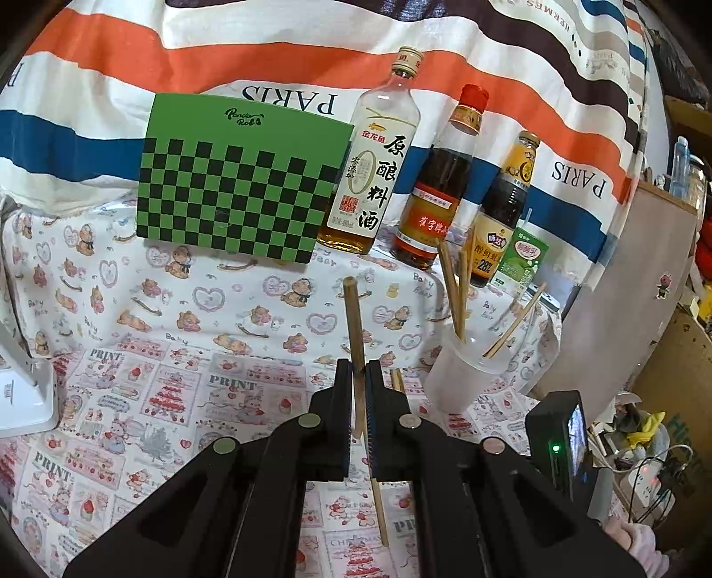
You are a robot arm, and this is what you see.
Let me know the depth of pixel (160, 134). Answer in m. About 0.149 meters.
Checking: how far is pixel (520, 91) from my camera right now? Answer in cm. Around 24.5 centimeters.
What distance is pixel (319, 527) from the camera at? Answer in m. That's 0.163 meters.
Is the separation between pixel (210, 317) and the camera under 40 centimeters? Yes.
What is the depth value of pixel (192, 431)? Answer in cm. Estimated at 20.1 centimeters.
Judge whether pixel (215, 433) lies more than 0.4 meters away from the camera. No.
